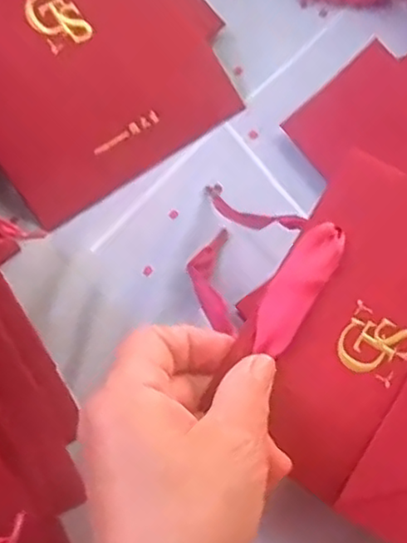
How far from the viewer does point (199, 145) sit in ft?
1.31

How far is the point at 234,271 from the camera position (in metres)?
0.35

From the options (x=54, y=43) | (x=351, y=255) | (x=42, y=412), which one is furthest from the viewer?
(x=54, y=43)

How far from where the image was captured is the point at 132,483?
196 mm

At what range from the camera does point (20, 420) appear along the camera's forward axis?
0.944ft

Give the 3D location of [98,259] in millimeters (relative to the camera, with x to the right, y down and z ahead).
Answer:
(-56, -4, 365)

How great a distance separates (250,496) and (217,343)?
77 mm

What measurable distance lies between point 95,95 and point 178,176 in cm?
6.2

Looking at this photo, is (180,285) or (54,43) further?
(54,43)

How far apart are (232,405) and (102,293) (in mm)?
147

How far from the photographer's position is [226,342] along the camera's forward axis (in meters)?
0.26

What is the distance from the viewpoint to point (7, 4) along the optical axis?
1.259 ft

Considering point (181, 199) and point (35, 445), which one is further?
point (181, 199)

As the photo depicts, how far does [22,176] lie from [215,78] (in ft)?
0.41

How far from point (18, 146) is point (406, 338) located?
9.43 inches

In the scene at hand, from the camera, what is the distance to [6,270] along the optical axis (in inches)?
14.28

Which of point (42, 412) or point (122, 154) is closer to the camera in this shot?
point (42, 412)

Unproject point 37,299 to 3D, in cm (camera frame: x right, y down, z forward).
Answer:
(-8.7, 1.7, 35.3)

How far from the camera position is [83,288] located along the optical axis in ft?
1.17

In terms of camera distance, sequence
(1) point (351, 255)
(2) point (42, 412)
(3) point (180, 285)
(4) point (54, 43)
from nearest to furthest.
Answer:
(1) point (351, 255)
(2) point (42, 412)
(3) point (180, 285)
(4) point (54, 43)

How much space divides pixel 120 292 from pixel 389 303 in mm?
150

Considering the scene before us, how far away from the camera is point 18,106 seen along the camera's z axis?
0.38m

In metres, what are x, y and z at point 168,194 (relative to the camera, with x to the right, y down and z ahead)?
(-0.019, -0.041, 0.385)
